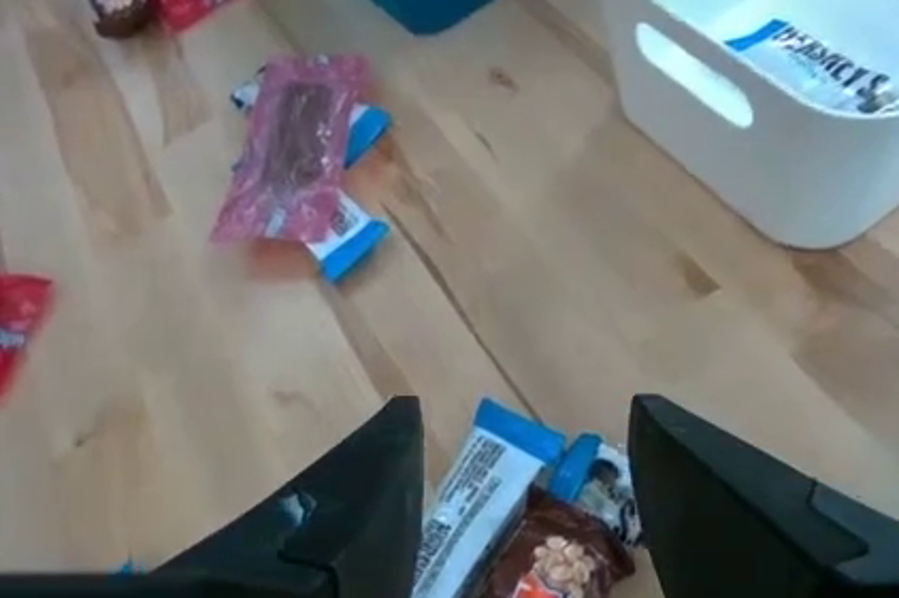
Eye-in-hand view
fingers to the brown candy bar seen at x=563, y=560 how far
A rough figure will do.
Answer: ~11 cm
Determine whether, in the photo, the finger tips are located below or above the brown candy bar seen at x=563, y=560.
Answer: above
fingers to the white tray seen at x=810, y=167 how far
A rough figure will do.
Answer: ~16 cm
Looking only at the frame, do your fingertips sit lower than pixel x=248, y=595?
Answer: no
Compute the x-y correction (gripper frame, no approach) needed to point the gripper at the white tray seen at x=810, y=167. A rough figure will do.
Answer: 10 cm to the right, then 2 cm up
